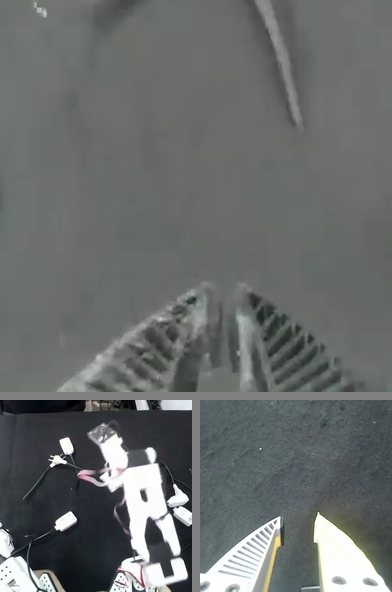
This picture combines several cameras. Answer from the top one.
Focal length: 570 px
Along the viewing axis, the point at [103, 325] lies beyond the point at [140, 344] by 15.6 cm.
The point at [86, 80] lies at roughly 24.6 cm from the camera.
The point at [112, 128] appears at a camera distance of 25.0 cm.
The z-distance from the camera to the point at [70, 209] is 25.5 cm.
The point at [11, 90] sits 24.7 cm from the camera.
